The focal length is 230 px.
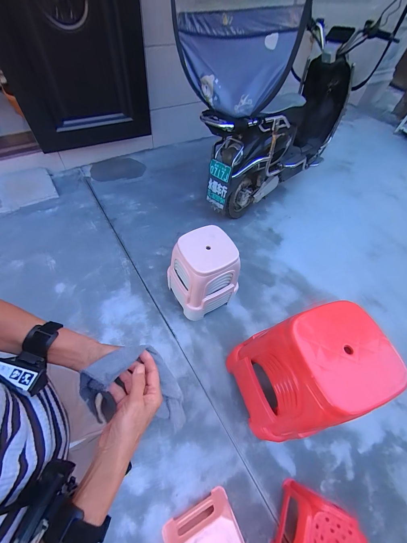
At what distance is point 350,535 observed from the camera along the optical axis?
0.777m

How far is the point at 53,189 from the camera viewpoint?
1.697 metres

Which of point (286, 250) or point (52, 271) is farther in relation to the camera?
point (286, 250)

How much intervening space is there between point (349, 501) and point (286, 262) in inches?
46.92

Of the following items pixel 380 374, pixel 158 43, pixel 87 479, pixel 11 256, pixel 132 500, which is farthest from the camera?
pixel 11 256

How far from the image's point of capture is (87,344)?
368mm

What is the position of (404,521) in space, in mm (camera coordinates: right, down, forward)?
(822, 1018, 955)

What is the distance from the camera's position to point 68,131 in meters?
1.684

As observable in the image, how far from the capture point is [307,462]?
101.9 centimetres

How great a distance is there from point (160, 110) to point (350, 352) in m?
2.028

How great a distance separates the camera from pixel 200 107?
75.54 inches

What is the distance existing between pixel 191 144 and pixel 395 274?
1963 mm

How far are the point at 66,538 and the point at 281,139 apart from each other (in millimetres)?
1694

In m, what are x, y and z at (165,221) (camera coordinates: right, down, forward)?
(-0.289, -0.381, 1.777)

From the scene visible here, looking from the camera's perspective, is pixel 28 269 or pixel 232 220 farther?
pixel 232 220

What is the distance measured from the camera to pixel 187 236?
1142 mm

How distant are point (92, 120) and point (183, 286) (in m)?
1.411

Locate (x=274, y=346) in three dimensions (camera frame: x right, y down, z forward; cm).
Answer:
(23.8, 25.1, 78.4)

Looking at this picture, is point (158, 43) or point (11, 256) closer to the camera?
point (158, 43)

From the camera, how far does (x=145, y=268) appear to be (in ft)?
4.831

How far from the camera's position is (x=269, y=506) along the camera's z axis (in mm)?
928

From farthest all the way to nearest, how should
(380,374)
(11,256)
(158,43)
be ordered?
(11,256) > (158,43) > (380,374)

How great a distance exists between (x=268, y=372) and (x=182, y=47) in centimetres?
157.8
